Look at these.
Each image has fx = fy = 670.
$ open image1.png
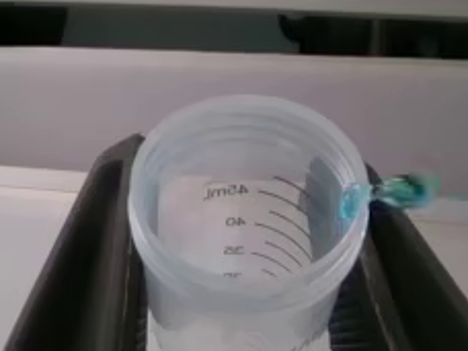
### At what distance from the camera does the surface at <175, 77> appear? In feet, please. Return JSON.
{"estimate_ft": 3.4}

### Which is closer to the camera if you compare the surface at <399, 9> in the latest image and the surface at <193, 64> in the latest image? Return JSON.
{"estimate": "surface at <193, 64> in the latest image"}

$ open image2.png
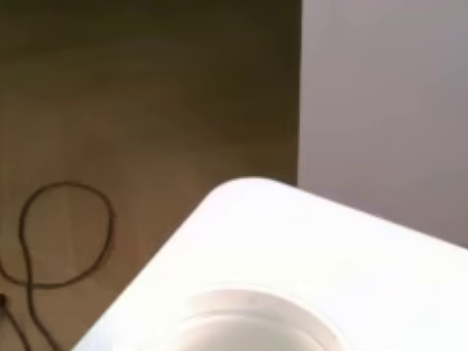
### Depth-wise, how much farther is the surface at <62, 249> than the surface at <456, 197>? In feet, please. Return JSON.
{"estimate_ft": 0.7}

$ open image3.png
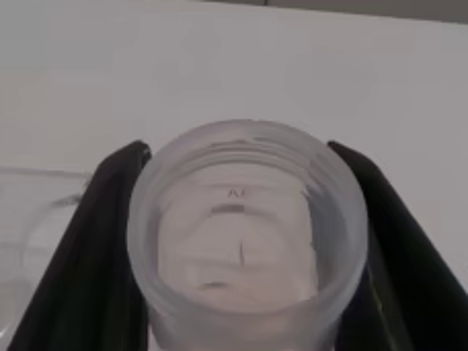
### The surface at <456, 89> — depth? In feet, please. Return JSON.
{"estimate_ft": 1.0}

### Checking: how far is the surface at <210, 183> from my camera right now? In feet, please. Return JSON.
{"estimate_ft": 0.3}

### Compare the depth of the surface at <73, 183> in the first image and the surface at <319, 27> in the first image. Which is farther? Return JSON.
{"estimate": "surface at <319, 27> in the first image"}

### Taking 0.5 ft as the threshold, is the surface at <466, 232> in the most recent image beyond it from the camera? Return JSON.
{"estimate": true}

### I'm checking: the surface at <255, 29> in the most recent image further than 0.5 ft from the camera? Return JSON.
{"estimate": true}

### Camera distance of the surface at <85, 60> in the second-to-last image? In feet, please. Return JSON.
{"estimate_ft": 6.3}

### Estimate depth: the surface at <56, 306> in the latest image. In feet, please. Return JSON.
{"estimate_ft": 0.3}

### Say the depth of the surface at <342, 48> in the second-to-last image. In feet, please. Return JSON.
{"estimate_ft": 3.4}

